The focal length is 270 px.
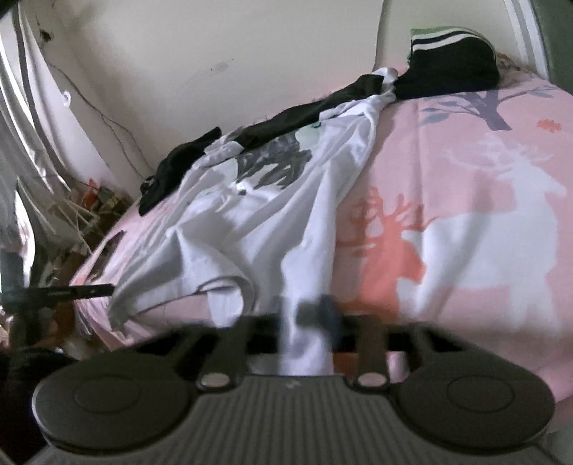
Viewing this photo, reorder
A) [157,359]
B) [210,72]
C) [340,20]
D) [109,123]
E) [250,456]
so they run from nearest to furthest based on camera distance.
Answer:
[250,456] → [157,359] → [340,20] → [210,72] → [109,123]

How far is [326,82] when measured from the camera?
52.1cm

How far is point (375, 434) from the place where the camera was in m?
0.039

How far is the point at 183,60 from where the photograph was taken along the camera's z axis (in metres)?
0.559

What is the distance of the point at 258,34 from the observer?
473mm

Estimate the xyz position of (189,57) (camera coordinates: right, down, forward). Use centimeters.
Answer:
(-27.1, -49.3, 54.7)

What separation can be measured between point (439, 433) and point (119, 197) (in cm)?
116.7

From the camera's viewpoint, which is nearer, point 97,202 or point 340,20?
point 340,20

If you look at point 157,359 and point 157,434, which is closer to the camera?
point 157,434

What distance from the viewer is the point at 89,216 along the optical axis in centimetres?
88.1

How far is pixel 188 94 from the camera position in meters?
0.637

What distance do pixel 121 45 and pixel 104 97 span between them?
0.249 meters

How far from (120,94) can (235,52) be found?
0.494m

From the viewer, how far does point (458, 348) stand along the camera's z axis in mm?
64

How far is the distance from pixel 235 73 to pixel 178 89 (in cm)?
19.8

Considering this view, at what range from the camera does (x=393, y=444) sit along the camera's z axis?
3.6cm

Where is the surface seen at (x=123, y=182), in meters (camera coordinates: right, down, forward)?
(-0.674, -0.233, 0.896)

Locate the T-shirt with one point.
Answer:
(250, 214)
